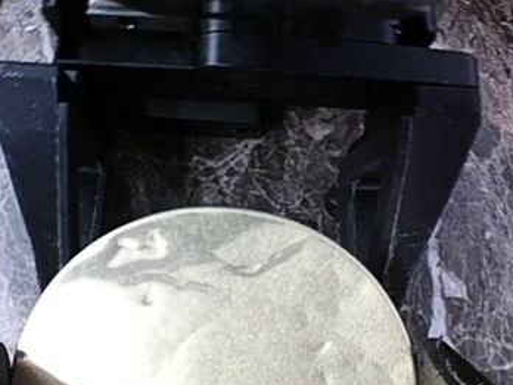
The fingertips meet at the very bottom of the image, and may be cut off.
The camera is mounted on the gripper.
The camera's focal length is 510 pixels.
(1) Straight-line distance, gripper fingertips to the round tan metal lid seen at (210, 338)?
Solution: 1.1 centimetres
